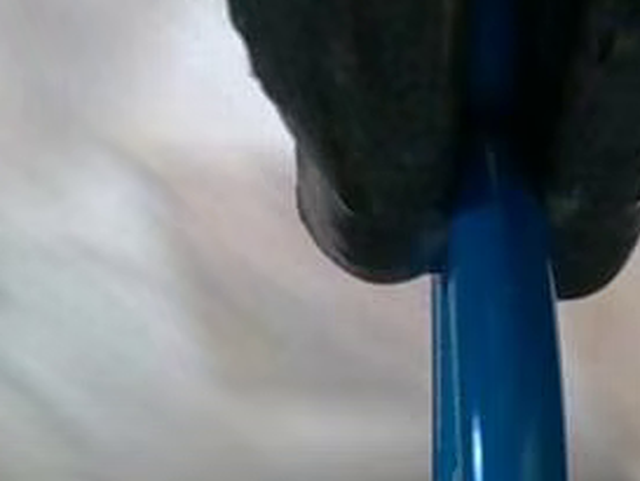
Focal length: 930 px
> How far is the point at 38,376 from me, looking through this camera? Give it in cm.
Around 91.2 cm.
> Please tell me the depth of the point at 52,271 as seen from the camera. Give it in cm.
That's 86.9 cm.
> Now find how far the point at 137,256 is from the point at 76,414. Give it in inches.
Straight line: 7.2 in.
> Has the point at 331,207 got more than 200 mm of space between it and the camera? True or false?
False.
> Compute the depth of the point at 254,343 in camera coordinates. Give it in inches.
The point at 254,343 sits about 34.7 in away.
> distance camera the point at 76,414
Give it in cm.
The point at 76,414 sits about 92.6 cm away.
